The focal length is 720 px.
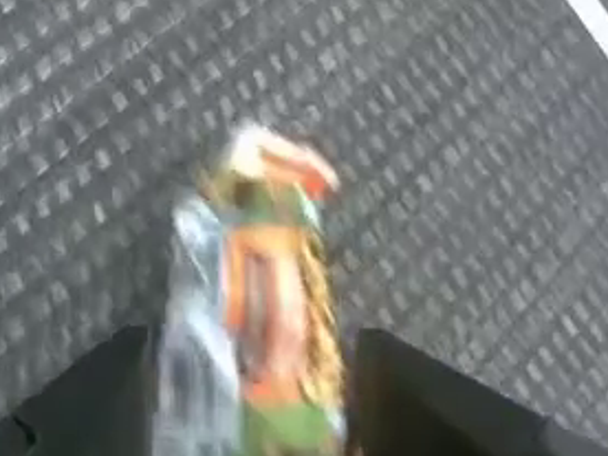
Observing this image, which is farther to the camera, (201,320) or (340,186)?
(340,186)

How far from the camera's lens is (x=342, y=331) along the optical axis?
0.523ft

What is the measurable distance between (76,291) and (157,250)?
1.9 cm

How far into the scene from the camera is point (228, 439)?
0.124 meters

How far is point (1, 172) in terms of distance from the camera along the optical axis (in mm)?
132

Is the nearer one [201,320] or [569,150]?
[201,320]

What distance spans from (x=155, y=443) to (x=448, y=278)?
0.270 ft

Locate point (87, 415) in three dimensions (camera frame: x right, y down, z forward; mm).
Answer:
(-23, 20, 72)

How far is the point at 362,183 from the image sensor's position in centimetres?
16.8

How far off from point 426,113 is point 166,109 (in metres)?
0.065

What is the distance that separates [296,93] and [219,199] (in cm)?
4.5

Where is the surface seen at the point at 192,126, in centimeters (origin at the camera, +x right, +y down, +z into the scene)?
(-2.4, -2.2, 15.1)

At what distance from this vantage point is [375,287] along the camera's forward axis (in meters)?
0.165

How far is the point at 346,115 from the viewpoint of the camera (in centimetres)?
16.9

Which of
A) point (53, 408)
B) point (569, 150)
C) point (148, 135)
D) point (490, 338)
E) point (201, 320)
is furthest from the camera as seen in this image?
point (569, 150)

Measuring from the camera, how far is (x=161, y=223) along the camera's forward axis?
14.5 cm

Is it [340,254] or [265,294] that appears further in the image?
[340,254]

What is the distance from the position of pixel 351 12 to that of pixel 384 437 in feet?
0.365

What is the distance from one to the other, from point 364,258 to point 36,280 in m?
0.073

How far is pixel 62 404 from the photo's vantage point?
0.075 m

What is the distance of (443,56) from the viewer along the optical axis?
7.27 inches

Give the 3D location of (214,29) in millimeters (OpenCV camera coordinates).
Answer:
(-20, -44, 157)

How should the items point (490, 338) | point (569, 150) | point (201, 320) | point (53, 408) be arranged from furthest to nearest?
point (569, 150)
point (490, 338)
point (201, 320)
point (53, 408)
